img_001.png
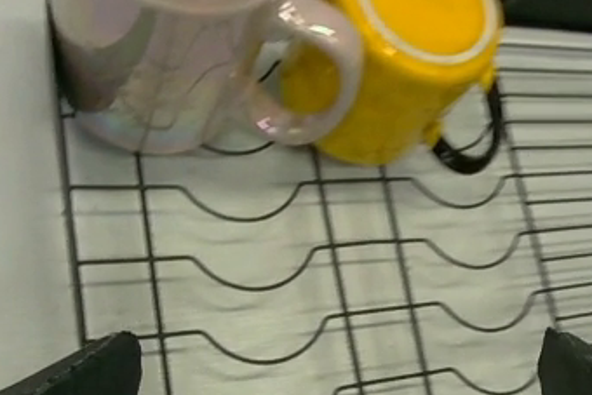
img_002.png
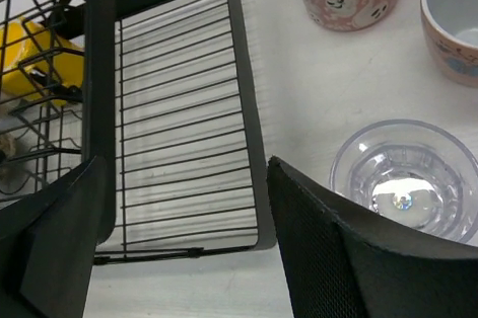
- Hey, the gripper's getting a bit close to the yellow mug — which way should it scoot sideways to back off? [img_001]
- Left.
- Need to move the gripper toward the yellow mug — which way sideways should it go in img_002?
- Left.
